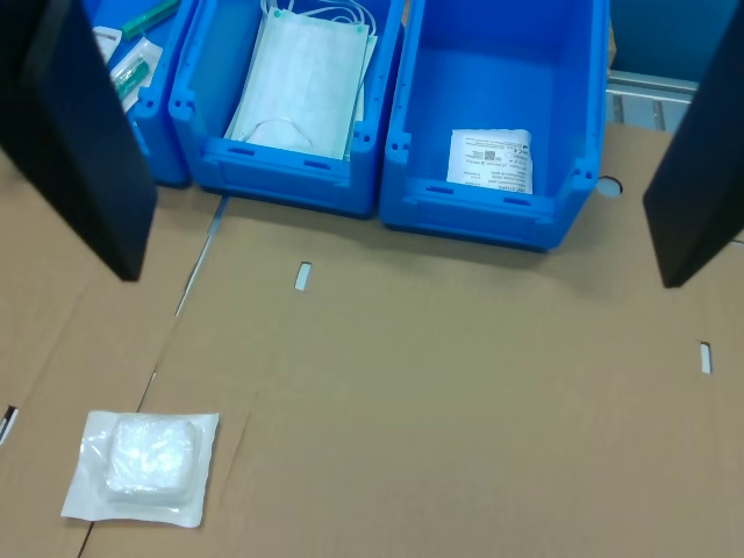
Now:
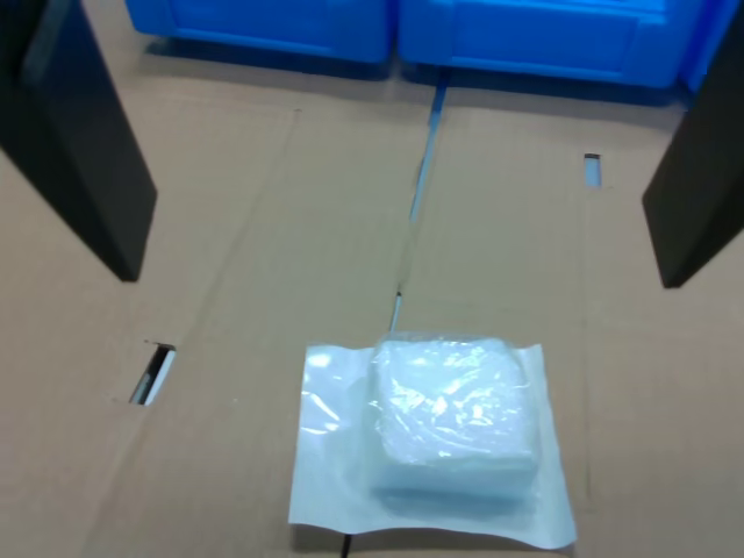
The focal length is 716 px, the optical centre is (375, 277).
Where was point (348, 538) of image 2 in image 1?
[92, 523]
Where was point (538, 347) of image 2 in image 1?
[218, 414]
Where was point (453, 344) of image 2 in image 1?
[158, 423]
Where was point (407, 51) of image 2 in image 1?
[196, 179]
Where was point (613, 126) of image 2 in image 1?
[329, 237]
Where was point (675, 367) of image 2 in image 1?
[296, 424]
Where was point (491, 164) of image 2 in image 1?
[239, 269]
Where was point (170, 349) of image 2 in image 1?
[15, 408]
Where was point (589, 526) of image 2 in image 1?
[216, 516]
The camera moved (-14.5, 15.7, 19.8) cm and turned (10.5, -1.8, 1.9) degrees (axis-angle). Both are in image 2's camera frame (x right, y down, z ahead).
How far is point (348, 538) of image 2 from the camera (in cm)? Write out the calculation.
Same point in image 1: (92, 523)
Lens distortion: small
With the camera's turn undone = (92, 523) rotated by (-10.5, 1.8, -1.9) degrees = (106, 687)
Shift in x = 106 − 348 = -242 px
Pixels from centre = 106 − 375 = -269 px
Depth = (focal length × move right − pixels from centre × move ahead) ÷ shift = (716 × (-14.5) − (-269) × 19.8) ÷ (-242) = (-10382 − (-5326.2)) ÷ (-242) = -5055.8 ÷ (-242) = 20.9 cm
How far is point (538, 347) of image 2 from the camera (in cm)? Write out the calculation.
Same point in image 1: (218, 414)
Lens distortion: small
With the camera's turn undone = (218, 414) rotated by (-10.5, 1.8, -1.9) degrees = (241, 560)
Shift in x = 241 − 538 = -297 px
Pixels from centre = 241 − 375 = -134 px
Depth = (focal length × move right − pixels from centre × move ahead) ÷ shift = (716 × (-14.5) − (-134) × 19.8) ÷ (-297) = (-10382 − (-2653.2)) ÷ (-297) = -7728.8 ÷ (-297) = 26.0 cm
